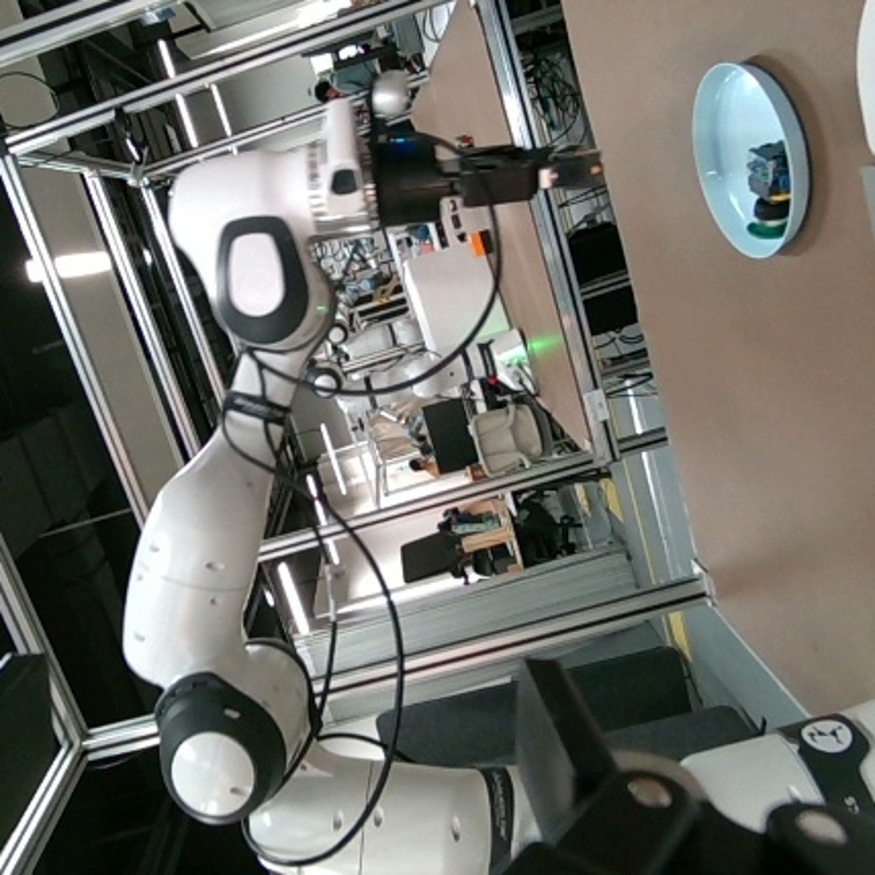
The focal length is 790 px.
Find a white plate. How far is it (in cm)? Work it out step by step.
Position in the image: (745, 113)
Edges: (739, 64), (763, 256)
Apparent size = √((763 − 739)² + (256 − 64)²) = 193 px
True size ≈ 17.4 cm
Distance = focal length × true size ÷ apparent size = 790 × 17.4 ÷ 193 = 71.2 cm
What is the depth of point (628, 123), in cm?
104.1
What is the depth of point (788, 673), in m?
1.07
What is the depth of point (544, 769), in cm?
12.8
